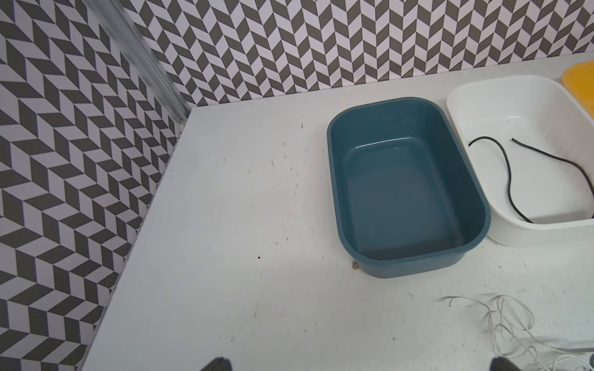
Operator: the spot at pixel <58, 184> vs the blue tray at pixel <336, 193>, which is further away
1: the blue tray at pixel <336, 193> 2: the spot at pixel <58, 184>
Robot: 2
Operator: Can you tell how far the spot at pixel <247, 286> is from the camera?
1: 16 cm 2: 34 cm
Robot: 2
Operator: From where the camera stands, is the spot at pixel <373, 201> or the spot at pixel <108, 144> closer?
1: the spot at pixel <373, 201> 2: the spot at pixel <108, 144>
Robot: 1
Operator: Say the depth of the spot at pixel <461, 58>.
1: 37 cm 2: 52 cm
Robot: 2
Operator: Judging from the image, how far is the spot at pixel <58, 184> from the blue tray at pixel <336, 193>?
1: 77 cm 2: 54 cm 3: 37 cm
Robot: 3
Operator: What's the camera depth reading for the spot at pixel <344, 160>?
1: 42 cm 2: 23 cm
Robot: 1
